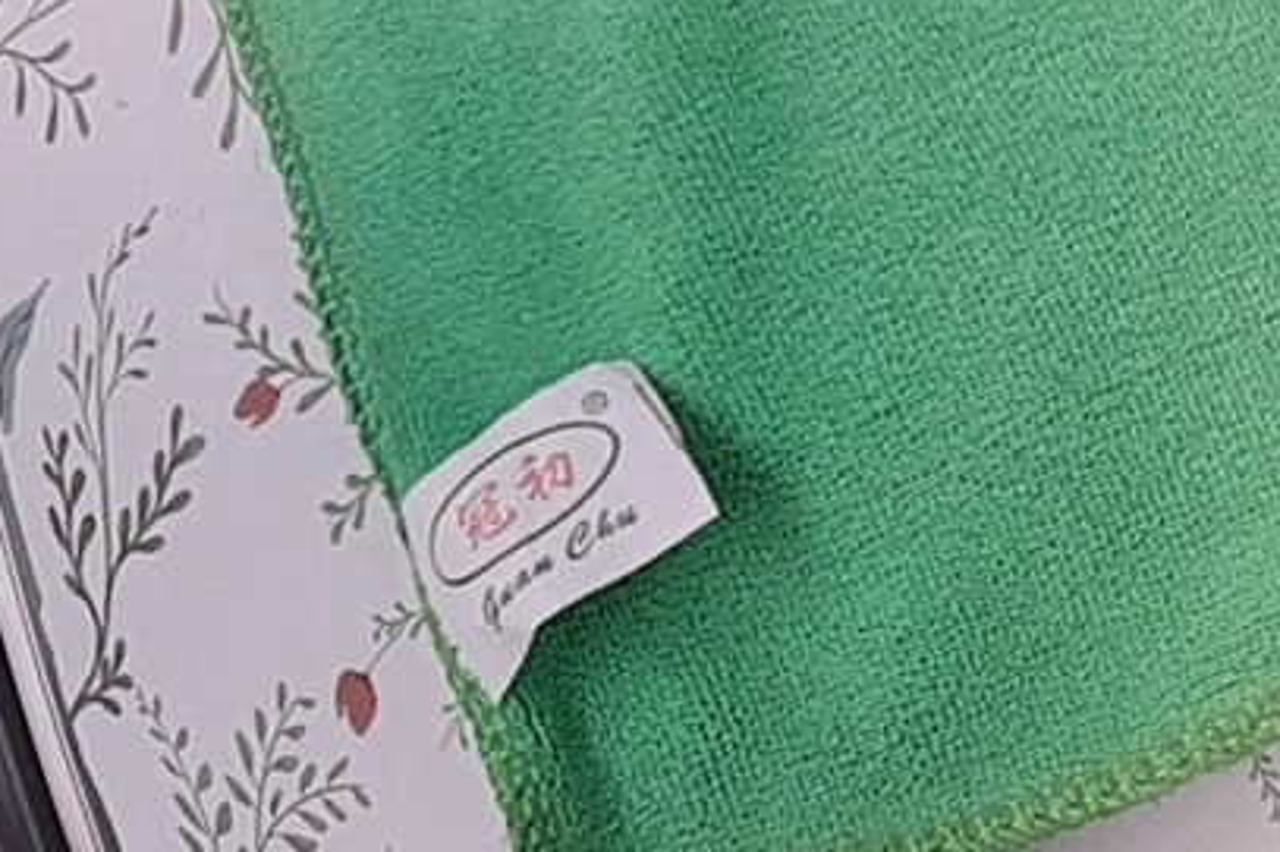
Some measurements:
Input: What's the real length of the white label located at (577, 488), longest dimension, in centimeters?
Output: It's about 3.3 centimeters long.
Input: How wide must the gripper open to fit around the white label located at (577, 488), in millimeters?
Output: It measures about 21 millimeters.
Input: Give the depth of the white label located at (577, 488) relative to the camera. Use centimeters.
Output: Roughly 11.1 centimeters from the viewpoint.
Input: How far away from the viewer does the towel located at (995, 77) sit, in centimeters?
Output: Approximately 10.4 centimeters.
